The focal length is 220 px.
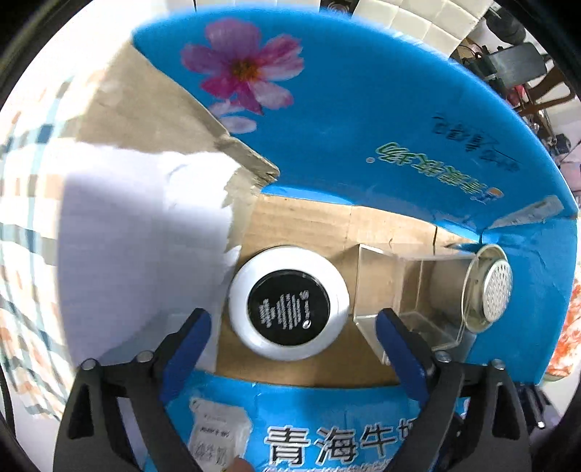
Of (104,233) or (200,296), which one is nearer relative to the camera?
(104,233)

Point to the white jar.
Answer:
(288, 302)

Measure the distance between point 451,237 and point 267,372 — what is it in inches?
8.14

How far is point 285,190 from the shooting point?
161 millimetres

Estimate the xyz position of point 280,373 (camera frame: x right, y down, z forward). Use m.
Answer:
(-0.008, 0.105, 0.165)

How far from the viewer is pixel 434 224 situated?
170 millimetres

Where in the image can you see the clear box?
[399,287]

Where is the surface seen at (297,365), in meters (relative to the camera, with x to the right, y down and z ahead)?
(0.006, 0.098, 0.166)

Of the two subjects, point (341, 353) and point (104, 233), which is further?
point (341, 353)

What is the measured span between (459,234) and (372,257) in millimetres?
101

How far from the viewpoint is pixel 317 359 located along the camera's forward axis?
167mm

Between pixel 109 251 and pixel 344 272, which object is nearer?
pixel 109 251

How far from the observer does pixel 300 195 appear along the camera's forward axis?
161 millimetres

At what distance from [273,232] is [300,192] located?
1.40 inches

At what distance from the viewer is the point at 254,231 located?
160 millimetres

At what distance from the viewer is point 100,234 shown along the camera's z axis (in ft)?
0.264

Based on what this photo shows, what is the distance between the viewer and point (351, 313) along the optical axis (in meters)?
0.169

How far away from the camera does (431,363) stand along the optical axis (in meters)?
0.066

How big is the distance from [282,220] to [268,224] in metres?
0.010
